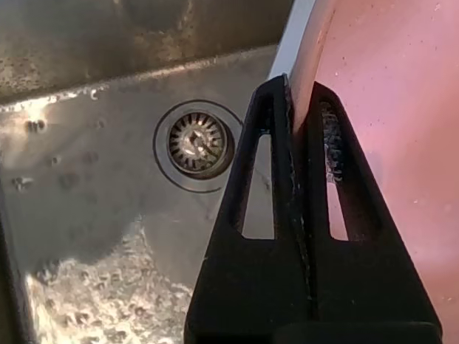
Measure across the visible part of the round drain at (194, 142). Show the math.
Physical size ≈ 11.8 cm
Edges: (181, 187), (206, 101)
Apparent size = √((206 − 181)² + (187 − 101)²) = 90 px
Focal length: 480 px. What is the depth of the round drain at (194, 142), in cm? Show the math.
Depth = focal length × physical size / apparent size = 480 × 11.8 / 90 = 62.9 cm
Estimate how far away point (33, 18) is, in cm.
44.1
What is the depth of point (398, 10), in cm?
14.8
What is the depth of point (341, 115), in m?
0.11
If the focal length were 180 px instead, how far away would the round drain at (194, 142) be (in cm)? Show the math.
Depth = focal length × physical size / apparent size = 180 × 11.8 / 90 = 23.6 cm
